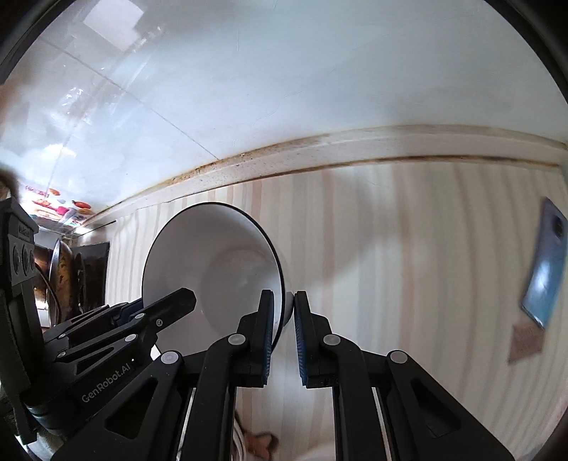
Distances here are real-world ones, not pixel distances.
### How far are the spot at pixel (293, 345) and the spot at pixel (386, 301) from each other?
4.4 inches or so.

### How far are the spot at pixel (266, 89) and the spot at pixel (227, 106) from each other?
1.7 inches or so.

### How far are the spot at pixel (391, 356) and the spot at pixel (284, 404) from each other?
8.7 inches or so.

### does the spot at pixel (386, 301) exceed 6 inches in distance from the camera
Yes.

